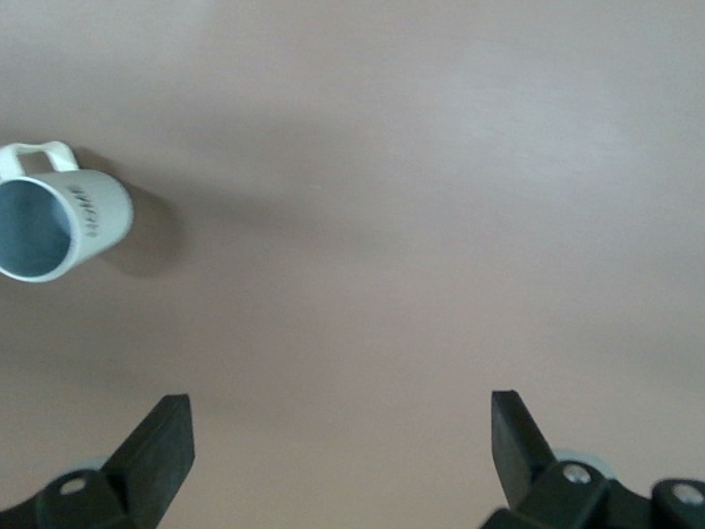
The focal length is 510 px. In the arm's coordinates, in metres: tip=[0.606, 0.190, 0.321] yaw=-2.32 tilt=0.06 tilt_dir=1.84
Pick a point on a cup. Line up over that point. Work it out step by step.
Cup: pixel (36, 224)
Where the gripper would land: (373, 220)
Gap right in the image ≈ -0.290 m
Gap up in the image ≈ 0.009 m
Image right, in the arm's axes = (cos(yaw), sin(yaw)) = (cos(-2.32), sin(-2.32)) = (-0.681, -0.732)
Image up, in the arm's axes = (-sin(yaw), cos(yaw)) = (0.732, -0.681)
Move = gap right · image right + gap up · image up = -0.290 · (-0.681, -0.732) + 0.009 · (0.732, -0.681) = (0.204, 0.206) m
Target = tip + move = (0.606, 0.190) + (0.204, 0.206) = (0.810, 0.396) m
Length of the move = √(0.204² + 0.206²) = 0.290 m
Lined up before the move (within 0.02 m)? 0.290 ≥ 0.02, so no
